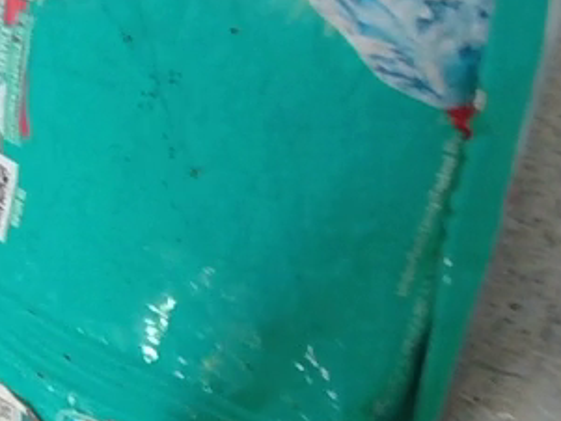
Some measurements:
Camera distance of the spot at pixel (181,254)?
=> From the lens, the spot at pixel (181,254) is about 93 mm away.
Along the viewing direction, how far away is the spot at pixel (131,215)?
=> The distance between the camera and the spot at pixel (131,215) comes out to 96 mm.
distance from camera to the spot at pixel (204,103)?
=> The range from the camera to the spot at pixel (204,103) is 89 mm.
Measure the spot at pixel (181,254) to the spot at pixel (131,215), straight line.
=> Between the spot at pixel (181,254) and the spot at pixel (131,215), the distance is 9 mm.
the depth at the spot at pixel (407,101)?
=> Measured from the camera, the spot at pixel (407,101) is 80 mm away.
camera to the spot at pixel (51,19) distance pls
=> The spot at pixel (51,19) appears at a camera distance of 98 mm.
